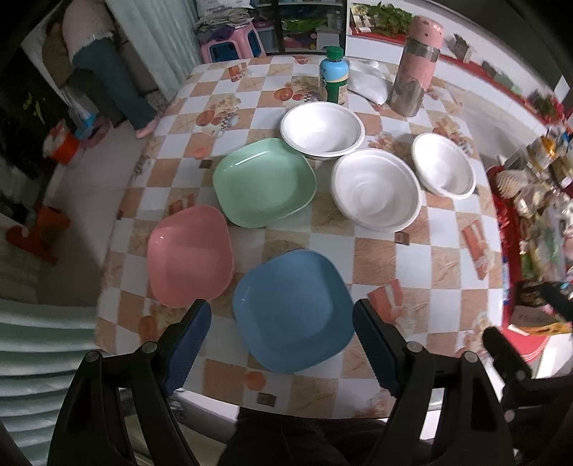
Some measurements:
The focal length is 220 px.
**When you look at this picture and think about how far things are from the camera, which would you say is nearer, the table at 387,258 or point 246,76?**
the table at 387,258

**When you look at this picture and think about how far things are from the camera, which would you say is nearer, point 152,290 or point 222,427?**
point 152,290

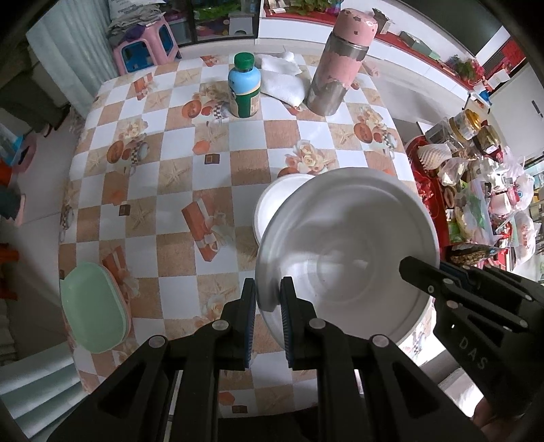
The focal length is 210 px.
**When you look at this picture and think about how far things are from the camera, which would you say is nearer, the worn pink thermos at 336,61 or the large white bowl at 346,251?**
the large white bowl

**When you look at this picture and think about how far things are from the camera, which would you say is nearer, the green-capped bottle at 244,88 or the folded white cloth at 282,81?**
the green-capped bottle

